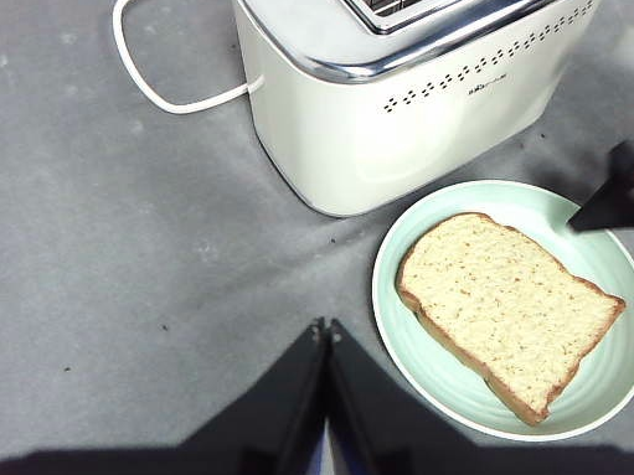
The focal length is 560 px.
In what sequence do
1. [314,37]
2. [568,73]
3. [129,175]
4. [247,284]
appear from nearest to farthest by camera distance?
1. [314,37]
2. [247,284]
3. [129,175]
4. [568,73]

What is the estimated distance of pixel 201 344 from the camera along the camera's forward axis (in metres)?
0.428

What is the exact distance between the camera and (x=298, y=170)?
16.78 inches

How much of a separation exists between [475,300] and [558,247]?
96 mm

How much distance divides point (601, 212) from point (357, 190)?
6.76 inches

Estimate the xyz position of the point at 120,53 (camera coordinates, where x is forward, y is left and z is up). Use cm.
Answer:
(54.6, 18.9, 17.8)

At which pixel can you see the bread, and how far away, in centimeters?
(503, 304), 40.6 centimeters

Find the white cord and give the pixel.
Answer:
[133, 66]

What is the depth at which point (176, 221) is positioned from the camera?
0.477 metres

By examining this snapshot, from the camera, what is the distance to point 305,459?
9.7cm

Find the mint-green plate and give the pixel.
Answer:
[614,373]

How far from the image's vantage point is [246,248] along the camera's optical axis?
464 millimetres

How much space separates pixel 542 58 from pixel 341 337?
1.137 ft

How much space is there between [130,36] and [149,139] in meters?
0.140

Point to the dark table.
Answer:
[70,237]

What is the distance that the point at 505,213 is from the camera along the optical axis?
458 millimetres

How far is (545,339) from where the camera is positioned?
391 millimetres

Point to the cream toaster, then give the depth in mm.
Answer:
[416, 88], 337 mm

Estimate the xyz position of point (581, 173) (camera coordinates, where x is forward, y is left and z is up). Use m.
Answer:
(0.490, -0.231, 0.056)

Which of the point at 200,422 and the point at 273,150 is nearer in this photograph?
the point at 200,422

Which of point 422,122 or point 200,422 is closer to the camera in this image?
point 422,122

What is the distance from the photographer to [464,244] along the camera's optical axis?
433 mm
